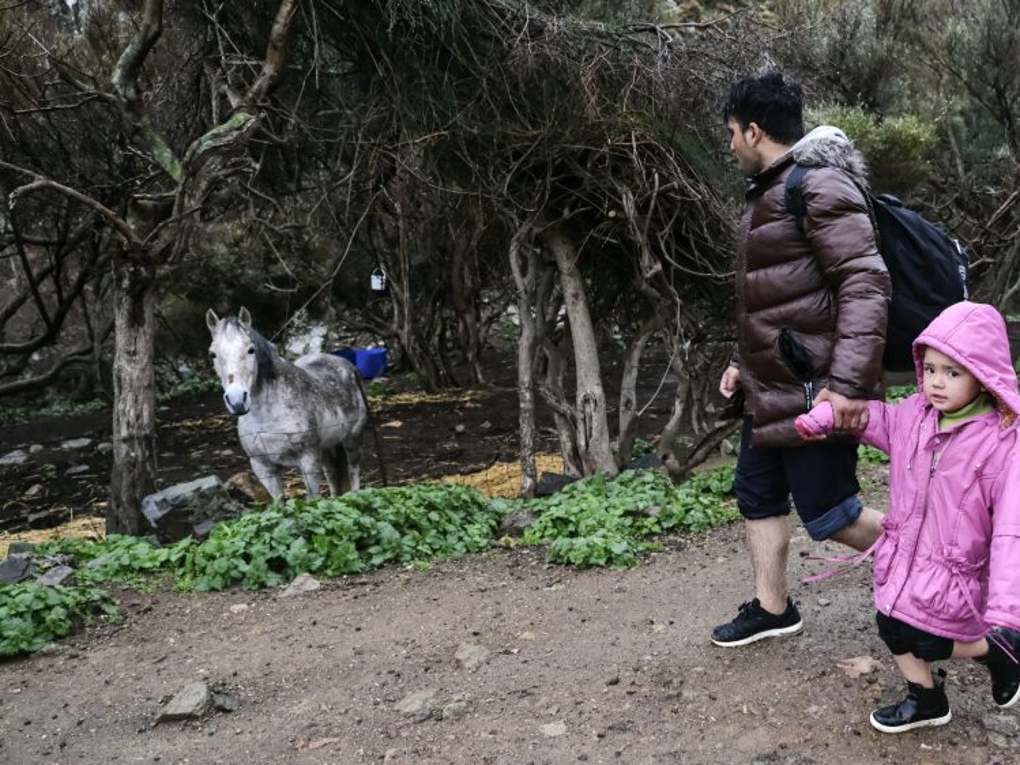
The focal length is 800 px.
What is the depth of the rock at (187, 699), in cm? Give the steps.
Edge pixels: (159, 722), (207, 683)
Real span ~ 24.6 cm
Span in the image = sqrt((207 - 159)**2 + (722 - 683)**2) = 62 px
Distance = focal length * real span / span in the image = 800 * 24.6 / 62 = 317.4 cm
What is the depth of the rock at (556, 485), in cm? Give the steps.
Edge pixels: (537, 482), (574, 481)
Real span ~ 30.8 cm
Span in the image = sqrt((574 - 537)**2 + (482 - 481)**2) = 37 px
Distance = focal length * real span / span in the image = 800 * 30.8 / 37 = 665.9 cm
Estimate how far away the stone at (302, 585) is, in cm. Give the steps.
Edge pixels: (277, 595), (321, 583)
Real span ~ 25.9 cm
Span in the image = sqrt((321 - 277)**2 + (595 - 583)**2) = 46 px
Distance = focal length * real span / span in the image = 800 * 25.9 / 46 = 450.4 cm
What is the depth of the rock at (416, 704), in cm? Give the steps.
Edge pixels: (396, 704), (436, 704)
Real span ~ 15.8 cm
Span in the image = 436 - 396 = 40 px
Distance = focal length * real span / span in the image = 800 * 15.8 / 40 = 316.0 cm
